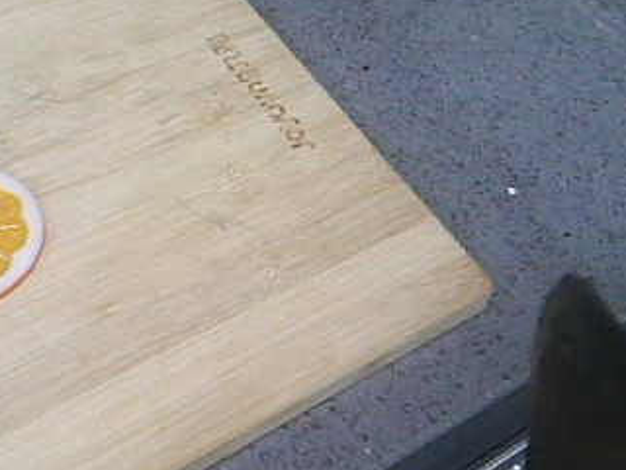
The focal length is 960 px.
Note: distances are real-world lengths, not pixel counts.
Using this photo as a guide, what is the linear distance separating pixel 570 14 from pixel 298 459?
0.869 ft

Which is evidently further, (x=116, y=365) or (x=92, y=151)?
(x=92, y=151)

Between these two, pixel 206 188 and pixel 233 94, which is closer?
pixel 206 188

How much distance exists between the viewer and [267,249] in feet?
1.119

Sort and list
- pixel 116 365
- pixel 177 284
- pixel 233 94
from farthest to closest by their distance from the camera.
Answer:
pixel 233 94, pixel 177 284, pixel 116 365

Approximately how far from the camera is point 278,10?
1.428 feet

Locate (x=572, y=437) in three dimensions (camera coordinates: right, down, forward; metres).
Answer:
(0.025, 0.020, 0.099)

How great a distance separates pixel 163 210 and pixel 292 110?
71 millimetres

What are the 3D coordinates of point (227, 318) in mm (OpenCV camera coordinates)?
(-29, 28, 323)

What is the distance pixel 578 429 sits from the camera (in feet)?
0.323

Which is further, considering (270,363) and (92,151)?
(92,151)

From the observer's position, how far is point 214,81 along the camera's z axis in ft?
1.253

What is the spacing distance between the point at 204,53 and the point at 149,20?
30 millimetres

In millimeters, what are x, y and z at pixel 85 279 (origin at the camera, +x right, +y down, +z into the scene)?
(-77, 15, 322)

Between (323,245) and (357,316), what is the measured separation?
2.9 cm

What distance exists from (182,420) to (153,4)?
7.39 inches

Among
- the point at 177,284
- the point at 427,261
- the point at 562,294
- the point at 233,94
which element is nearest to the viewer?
the point at 562,294

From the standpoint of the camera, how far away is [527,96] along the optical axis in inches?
16.81

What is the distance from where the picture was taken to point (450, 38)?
1.450 feet

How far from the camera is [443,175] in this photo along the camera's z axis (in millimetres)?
393

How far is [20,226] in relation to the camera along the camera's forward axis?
325 mm

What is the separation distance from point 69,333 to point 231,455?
0.214 feet

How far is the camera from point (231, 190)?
1.156ft
